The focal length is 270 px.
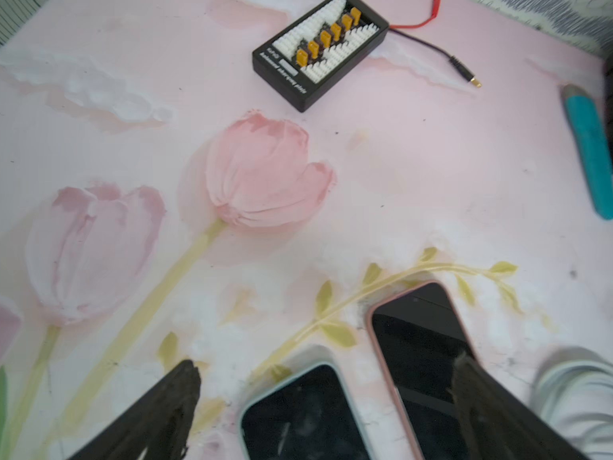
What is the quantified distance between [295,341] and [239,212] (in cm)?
10.7

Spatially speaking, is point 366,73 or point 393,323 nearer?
point 393,323

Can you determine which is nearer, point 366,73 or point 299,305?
point 299,305

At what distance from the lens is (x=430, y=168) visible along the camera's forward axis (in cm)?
25.8

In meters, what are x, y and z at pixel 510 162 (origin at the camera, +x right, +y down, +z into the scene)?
(0.222, -0.069, 0.271)

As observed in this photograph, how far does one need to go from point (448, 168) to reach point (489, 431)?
0.235m

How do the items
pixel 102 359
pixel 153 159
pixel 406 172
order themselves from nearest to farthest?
pixel 102 359
pixel 153 159
pixel 406 172

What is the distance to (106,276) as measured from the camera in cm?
20.5

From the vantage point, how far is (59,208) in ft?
0.703

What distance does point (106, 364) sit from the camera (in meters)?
0.190

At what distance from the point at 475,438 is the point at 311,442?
5.11 inches

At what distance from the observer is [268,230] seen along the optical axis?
22.5 cm

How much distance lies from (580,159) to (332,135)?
292mm

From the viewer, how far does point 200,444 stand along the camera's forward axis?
0.600 feet

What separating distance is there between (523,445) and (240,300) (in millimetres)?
178

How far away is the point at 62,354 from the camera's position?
0.622ft

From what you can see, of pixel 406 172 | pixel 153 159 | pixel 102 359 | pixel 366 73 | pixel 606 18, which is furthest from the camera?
pixel 606 18

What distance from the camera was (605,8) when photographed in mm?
314

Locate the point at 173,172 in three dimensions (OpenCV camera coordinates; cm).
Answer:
(-10.9, -4.6, 23.1)

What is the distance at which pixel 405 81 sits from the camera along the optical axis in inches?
11.25

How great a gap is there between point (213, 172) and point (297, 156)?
0.243 ft

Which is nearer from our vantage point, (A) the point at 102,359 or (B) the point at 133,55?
(A) the point at 102,359

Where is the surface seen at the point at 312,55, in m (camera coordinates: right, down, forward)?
(0.006, -0.161, 0.258)
